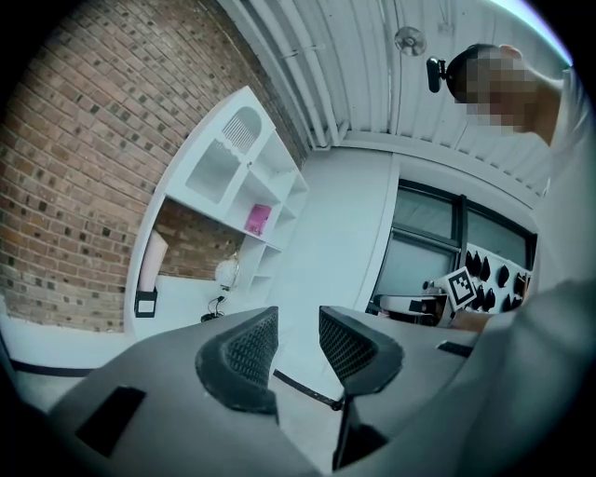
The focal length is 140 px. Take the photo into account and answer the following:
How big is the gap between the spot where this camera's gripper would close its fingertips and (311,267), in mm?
1187

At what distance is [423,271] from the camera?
1.222 metres

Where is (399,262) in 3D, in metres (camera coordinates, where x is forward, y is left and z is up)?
(1.342, -1.094, -0.261)

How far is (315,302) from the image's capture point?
3.836 ft

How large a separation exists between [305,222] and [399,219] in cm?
119.4

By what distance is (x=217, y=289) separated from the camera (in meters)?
0.959

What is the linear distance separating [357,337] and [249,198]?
3.768 feet

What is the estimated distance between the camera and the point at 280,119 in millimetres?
1162

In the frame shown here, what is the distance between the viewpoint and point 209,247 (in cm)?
94.6

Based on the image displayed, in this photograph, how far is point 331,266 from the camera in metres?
1.232

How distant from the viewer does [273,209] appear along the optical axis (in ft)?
3.494

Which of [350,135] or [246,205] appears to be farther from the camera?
[350,135]

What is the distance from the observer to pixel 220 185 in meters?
0.587

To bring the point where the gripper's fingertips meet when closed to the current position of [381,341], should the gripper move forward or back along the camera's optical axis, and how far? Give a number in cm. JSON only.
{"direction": "back", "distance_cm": 5.4}

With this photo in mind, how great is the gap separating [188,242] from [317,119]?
1562 mm

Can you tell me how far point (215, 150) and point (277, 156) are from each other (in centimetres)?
58.8

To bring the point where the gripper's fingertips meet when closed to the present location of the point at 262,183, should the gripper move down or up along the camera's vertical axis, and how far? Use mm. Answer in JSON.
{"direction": "up", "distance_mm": 402}

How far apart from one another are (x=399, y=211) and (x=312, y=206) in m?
1.145

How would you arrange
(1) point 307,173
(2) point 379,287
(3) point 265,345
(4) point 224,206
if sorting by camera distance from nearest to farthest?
(3) point 265,345 → (4) point 224,206 → (2) point 379,287 → (1) point 307,173

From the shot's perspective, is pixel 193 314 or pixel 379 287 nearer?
pixel 193 314

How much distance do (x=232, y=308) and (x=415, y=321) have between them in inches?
38.91

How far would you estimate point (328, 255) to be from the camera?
4.159 feet

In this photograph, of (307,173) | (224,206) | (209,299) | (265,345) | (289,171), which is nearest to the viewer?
(265,345)

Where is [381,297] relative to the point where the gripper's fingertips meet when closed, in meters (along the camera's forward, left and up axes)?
(0.122, -0.147, -0.059)

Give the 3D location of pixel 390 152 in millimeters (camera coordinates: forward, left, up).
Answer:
(1421, -1150, 1086)

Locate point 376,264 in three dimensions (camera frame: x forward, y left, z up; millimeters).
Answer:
(1138, -683, -227)

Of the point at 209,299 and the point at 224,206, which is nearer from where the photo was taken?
the point at 224,206
